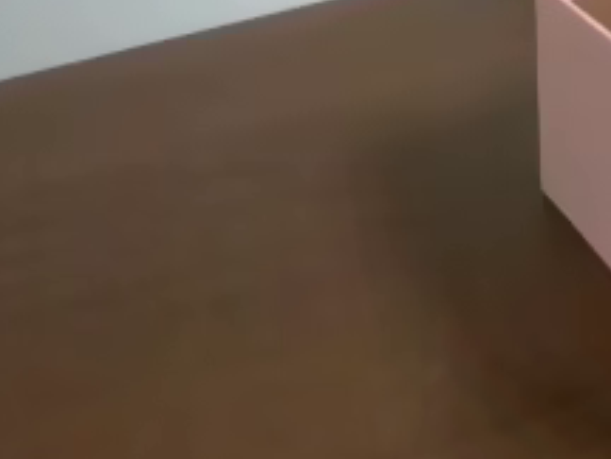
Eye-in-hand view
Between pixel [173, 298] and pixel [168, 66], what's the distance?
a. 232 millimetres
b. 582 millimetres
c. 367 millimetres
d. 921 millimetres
a
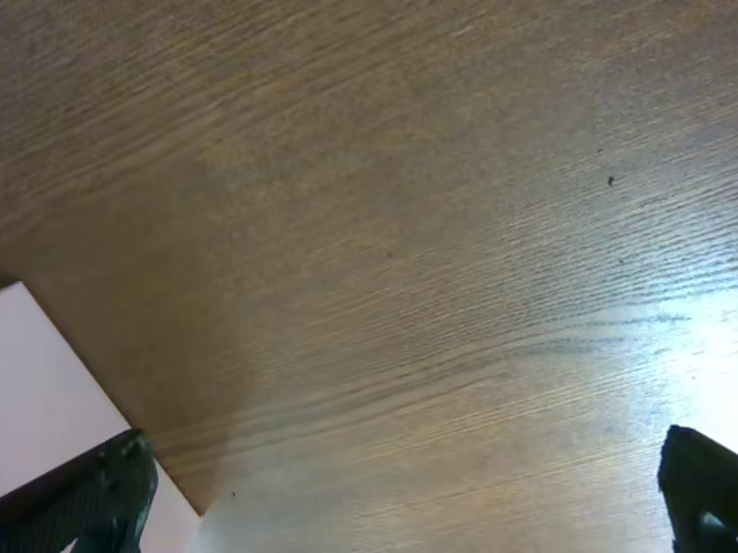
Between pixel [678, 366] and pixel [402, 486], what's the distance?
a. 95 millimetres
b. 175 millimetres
b
